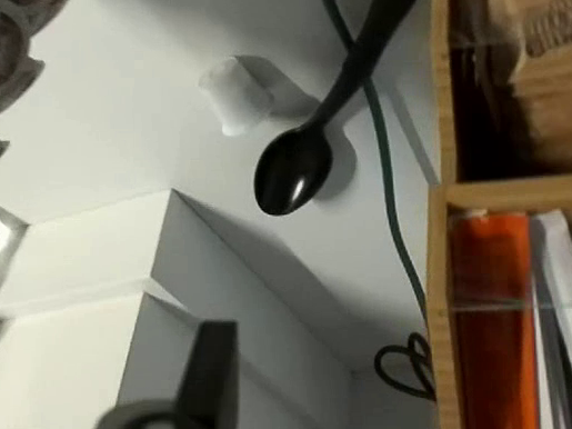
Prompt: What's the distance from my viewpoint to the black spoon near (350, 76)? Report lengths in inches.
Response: The black spoon near (350, 76) sits about 24.0 inches away.

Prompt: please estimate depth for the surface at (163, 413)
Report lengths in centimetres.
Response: The depth is 11.7 centimetres.

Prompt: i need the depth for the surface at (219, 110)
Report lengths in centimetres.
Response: Maybe 63.4 centimetres.

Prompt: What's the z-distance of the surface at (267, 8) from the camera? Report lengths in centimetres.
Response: Its depth is about 59.8 centimetres.

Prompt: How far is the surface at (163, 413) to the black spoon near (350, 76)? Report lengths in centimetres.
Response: Around 51.5 centimetres, point to point.

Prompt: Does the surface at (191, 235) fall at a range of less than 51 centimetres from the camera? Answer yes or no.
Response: no

